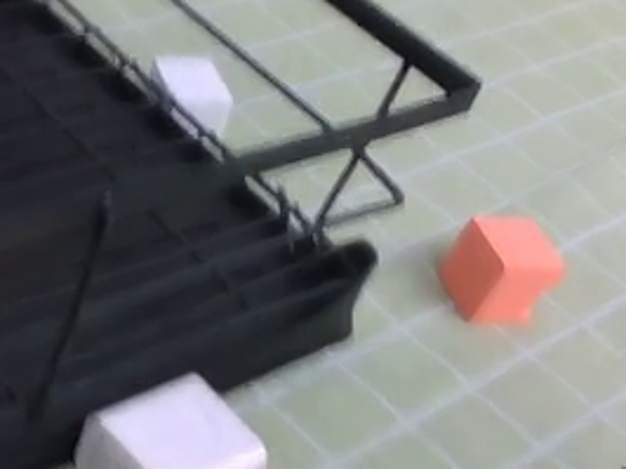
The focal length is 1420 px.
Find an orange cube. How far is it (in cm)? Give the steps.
Pixel: (500, 265)
Endpoints: (463, 317), (535, 224)
Apparent size = sqrt((535 - 463)^2 + (317 - 224)^2) = 118 px
Real size: about 5.7 cm
Depth = focal length * real size / apparent size = 1420 * 5.7 / 118 = 68.6 cm
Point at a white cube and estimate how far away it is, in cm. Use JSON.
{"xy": [165, 453], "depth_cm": 52.7}
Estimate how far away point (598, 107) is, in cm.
88.1
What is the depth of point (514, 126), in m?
0.834
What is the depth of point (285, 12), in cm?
85.9
